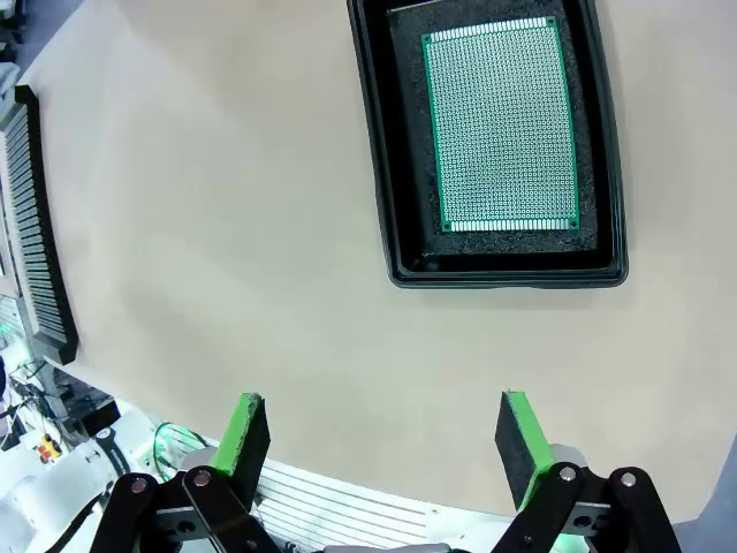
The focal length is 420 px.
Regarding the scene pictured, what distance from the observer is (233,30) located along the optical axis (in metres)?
0.225

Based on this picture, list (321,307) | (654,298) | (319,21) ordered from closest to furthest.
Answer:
(654,298) < (319,21) < (321,307)

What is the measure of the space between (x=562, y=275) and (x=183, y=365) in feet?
1.019

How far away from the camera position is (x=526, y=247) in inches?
8.00

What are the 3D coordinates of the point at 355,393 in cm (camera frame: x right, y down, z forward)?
(-1.0, 7.1, 27.1)

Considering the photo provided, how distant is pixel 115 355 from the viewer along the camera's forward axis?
39.1 cm

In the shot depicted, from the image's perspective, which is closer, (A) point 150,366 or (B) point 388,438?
(B) point 388,438

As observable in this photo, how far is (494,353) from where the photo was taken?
0.226 meters

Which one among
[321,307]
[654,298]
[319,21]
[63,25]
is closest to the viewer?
[654,298]

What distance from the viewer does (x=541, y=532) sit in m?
0.075

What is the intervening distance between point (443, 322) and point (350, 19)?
0.180 meters

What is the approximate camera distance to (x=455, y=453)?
10.10 inches

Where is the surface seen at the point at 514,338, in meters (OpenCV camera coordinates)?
(0.080, 0.028, 0.219)

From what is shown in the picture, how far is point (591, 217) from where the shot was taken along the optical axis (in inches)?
7.28

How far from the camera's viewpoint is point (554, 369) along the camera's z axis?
21.4cm

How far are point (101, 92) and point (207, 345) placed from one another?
0.250 metres

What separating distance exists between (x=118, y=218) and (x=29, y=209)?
226 millimetres

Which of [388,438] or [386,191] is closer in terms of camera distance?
[386,191]

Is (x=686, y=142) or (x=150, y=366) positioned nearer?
(x=686, y=142)

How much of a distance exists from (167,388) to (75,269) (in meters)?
0.177

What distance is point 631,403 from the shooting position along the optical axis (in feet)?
0.655

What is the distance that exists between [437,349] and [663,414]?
147 mm

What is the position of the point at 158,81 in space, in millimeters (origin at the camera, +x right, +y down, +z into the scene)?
(-162, -157, 260)
